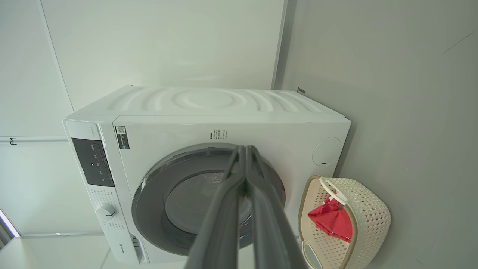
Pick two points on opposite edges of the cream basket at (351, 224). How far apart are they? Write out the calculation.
Physical span ≈ 27.5 cm
Endpoints: (298, 221), (389, 227)
Span in pixels = √((389 − 298)² + (227 − 221)²) = 91 px
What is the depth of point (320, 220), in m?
0.539
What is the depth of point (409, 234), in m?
0.407
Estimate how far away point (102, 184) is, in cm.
50.6
